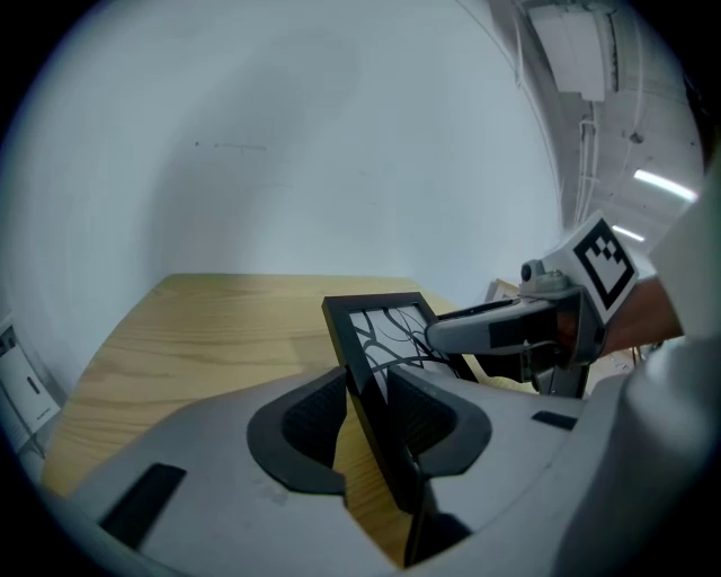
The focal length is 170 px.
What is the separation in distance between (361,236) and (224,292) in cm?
30.7

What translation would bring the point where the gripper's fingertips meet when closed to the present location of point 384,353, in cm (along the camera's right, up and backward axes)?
(1.0, 0.2, -1.6)

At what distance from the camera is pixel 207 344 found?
140mm

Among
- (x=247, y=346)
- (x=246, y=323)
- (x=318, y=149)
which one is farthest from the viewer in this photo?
(x=318, y=149)

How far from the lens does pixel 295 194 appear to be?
0.29 metres

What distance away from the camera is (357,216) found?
37.5cm

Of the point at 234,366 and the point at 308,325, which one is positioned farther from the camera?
the point at 308,325

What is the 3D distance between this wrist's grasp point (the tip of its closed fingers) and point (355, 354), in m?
0.01

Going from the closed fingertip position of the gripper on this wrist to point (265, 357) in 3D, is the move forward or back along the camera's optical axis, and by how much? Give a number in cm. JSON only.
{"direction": "forward", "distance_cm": 4.3}

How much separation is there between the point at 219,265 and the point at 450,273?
0.72 meters

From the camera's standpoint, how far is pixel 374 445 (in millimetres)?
97

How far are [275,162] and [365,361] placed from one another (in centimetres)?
35.4

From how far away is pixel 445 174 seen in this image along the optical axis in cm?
43.4

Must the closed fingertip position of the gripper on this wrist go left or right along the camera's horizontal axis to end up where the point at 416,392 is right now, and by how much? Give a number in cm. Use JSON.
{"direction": "right", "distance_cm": 2.1}

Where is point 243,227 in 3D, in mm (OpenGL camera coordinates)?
(-222, 114, -273)

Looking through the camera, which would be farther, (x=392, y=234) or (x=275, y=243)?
(x=392, y=234)

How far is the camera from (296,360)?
0.16m

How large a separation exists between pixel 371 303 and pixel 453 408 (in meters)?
0.10

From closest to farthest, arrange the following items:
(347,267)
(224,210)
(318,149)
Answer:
(224,210) → (318,149) → (347,267)

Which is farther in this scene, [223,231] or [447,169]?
[447,169]

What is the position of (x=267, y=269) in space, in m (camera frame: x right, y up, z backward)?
(-0.197, 0.037, -0.327)

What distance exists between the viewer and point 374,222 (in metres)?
0.40

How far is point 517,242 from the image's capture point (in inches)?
35.84

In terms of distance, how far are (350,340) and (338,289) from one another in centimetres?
22.8

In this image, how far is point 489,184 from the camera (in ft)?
1.79

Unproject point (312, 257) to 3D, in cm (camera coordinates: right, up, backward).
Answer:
(-10.9, 6.6, -36.5)

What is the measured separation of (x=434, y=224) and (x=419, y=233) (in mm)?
69
